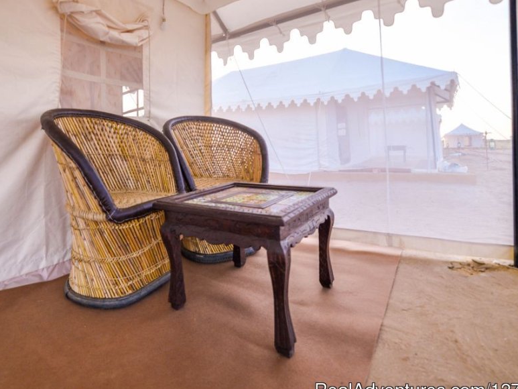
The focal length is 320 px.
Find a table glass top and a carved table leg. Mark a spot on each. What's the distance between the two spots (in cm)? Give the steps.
Table glass top: at (252, 200), depth: about 113.2 cm
Carved table leg: at (281, 297), depth: about 94.4 cm
Gap across the image: about 27.9 cm
Depth gap = 113.2 - 94.4 = 18.8 cm
Straight-line distance = sqrt(gap across the image^2 + depth gap^2) = sqrt(27.9^2 + 18.8^2) = 33.6 cm
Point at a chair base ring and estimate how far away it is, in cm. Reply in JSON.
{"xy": [115, 300], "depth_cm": 121.9}
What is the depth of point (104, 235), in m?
1.204
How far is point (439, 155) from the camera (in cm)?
180.4
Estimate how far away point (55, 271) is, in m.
1.490
